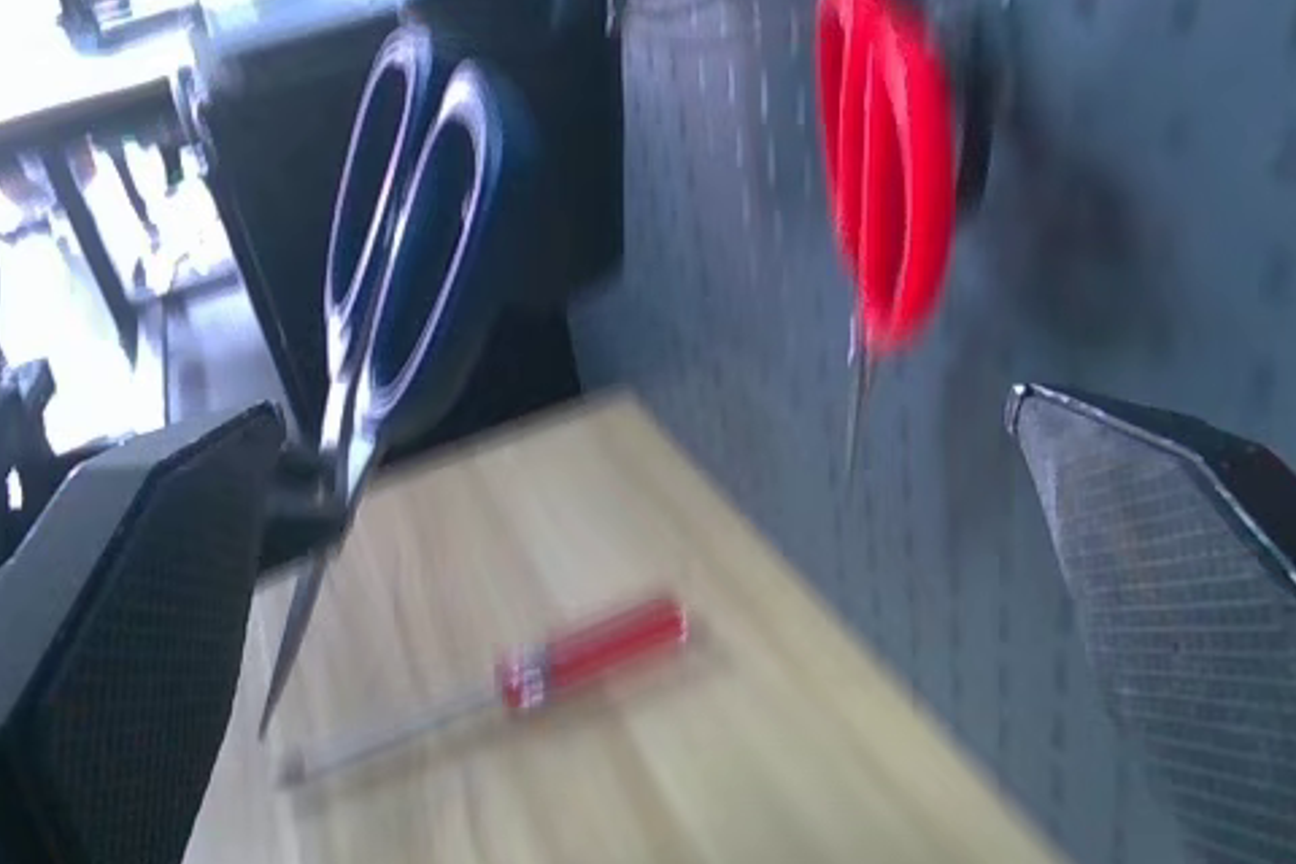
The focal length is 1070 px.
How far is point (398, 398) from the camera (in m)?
0.225
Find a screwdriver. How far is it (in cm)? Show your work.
Position in the image: (533, 676)
Opposite edges: (283, 771), (687, 618)
Span in the image = sqrt((687 - 283)^2 + (771 - 618)^2) = 432 px
Actual span: about 18.0 cm
Depth = focal length * actual span / span in the image = 1070 * 18.0 / 432 = 44.6 cm
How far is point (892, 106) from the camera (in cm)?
22.2
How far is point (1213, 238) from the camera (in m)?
0.204
